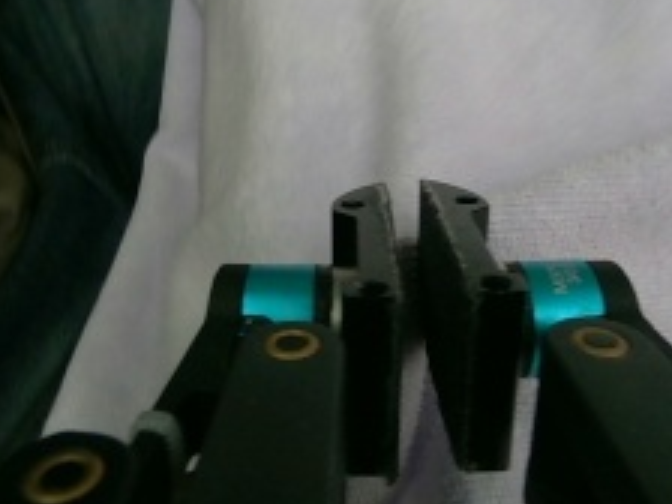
Q1. What distance is the point at (151, 133) from the camera at? Answer in a sentence.
A1. It's 30.1 cm away.

Q2. Can you tell how far the point at (610, 7) is from the camera? Tell me briefly.
A2. Roughly 16.0 cm.

Q3. How far is the point at (151, 133) located from the point at (610, 7)? Answer in a sentence.
A3. They're about 20.9 cm apart.

Q4. I want to know how far the point at (607, 97) is from the camera. Answer in a sentence.
A4. It's roughly 15.4 cm from the lens.

Q5. Which one is deeper in the image, the point at (103, 1) or the point at (271, 307)? Answer in a sentence.
A5. The point at (103, 1) is the more distant one.

Q6. What distance separates the point at (475, 37) from the camera? Answer in a sentence.
A6. I'd estimate 16.0 cm.

